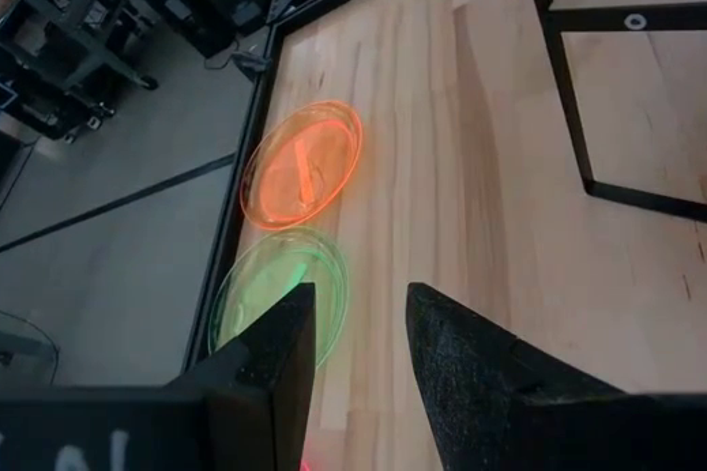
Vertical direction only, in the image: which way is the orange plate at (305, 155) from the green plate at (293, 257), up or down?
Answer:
up
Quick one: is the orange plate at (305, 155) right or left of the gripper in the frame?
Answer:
left
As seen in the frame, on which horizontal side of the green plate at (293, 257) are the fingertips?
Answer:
right
